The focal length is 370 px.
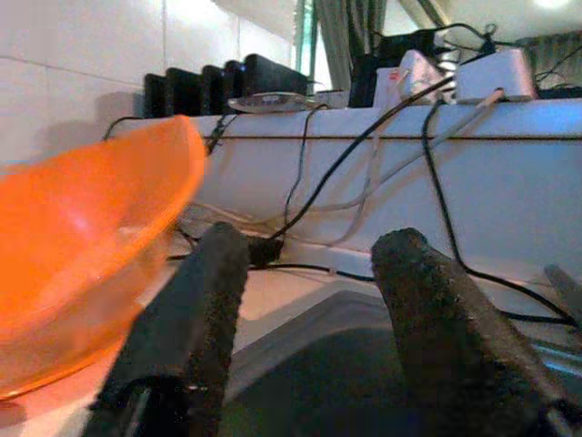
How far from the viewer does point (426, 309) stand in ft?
0.241

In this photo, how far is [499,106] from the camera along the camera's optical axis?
377mm

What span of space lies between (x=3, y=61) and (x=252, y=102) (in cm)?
49.9

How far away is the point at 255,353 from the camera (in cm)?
32.4

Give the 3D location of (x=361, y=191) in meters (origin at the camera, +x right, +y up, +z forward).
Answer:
(0.095, 0.034, 0.481)

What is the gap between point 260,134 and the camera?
22.43 inches

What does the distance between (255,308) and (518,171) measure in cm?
31.9

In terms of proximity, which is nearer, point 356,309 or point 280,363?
point 280,363

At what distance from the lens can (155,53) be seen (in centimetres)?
87.9

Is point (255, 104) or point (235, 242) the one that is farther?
point (255, 104)

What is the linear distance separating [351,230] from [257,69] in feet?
1.117

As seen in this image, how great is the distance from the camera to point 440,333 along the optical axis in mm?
68

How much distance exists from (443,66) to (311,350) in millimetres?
404

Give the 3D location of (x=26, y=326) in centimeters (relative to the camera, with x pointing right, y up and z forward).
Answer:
(-9.7, -4.0, 13.4)

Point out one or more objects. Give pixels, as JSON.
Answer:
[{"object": "held orange bowl", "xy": [82, 264]}]

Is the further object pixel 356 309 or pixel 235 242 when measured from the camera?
pixel 356 309

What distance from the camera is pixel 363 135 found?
1.420ft

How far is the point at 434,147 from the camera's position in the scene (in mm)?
416
